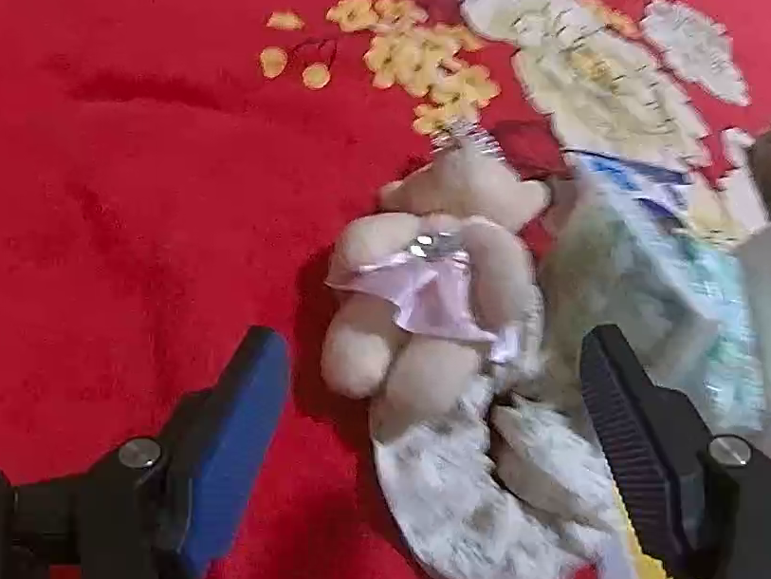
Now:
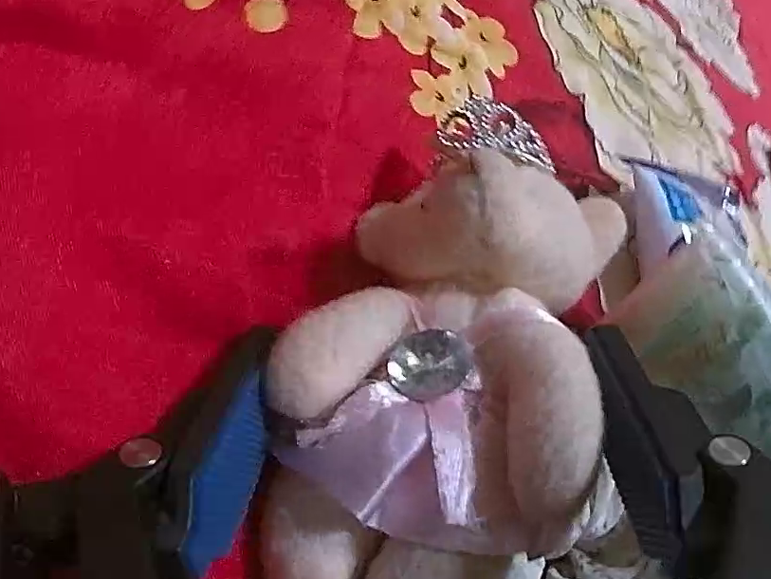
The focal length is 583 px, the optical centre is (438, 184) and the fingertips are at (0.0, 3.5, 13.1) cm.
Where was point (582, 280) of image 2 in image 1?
[527, 216]
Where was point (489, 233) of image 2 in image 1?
[465, 189]
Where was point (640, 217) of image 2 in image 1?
[578, 187]
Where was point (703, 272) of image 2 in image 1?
[597, 208]
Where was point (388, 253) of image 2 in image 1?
[401, 200]
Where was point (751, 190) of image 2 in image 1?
[719, 177]
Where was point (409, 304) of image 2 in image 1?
[417, 221]
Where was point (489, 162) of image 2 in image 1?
[463, 153]
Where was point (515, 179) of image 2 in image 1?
[481, 163]
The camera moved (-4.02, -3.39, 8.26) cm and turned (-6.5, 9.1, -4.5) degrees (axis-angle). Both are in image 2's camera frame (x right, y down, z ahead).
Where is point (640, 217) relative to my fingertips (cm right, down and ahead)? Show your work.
In image 1: (578, 187)
Lens distortion: small
Corrected for the turn = (578, 187) rotated by (6.5, -9.1, 4.5) degrees = (485, 128)
Shift in x = 485 - 640 = -155 px
Pixels from centre = 485 - 438 = 47 px
Depth = (focal length · move right - pixels from centre · move ahead) / shift = (583 · (-4.02) - 47 · 8.26) / (-155) = (-2343.66 - 388.22) / (-155) = -2731.88 / (-155) = 17.6 cm
Right of the camera ≈ 6.4 cm
Down from the camera ≈ 1.1 cm
Offset = (right, down, depth) - fingertips = (6.4, 1.1, 17.6) - (0.0, 3.5, 13.1) = (6.4, -2.4, 4.5) cm
Between the fingers? no
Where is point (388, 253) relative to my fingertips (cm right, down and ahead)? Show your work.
In image 1: (401, 200)
Lens distortion: small
Corrected for the turn = (401, 200) rotated by (6.5, -9.1, 4.5) degrees = (307, 127)
Shift in y = 127 - 253 = -126 px
Pixels from centre = 127 - 184 = -57 px
Depth = (focal length · move down - pixels from centre · move ahead) / shift = (583 · (-3.39) - (-57) · 8.26) / (-126) = (-1976.37 - (-470.82)) / (-126) = -1505.55 / (-126) = 11.9 cm
Right of the camera = (x - centre x) · depth / focal length = (388 - 438) · 11.9 / 583 = -1.0 cm
Down from the camera = (y - centre y) · depth / focal length = (253 - 184) · 11.9 / 583 = 1.4 cm
Offset = (right, down, depth) - fingertips = (-1.0, 1.4, 11.9) - (0.0, 3.5, 13.1) = (-1.0, -2.1, -1.2) cm
Between the fingers? no
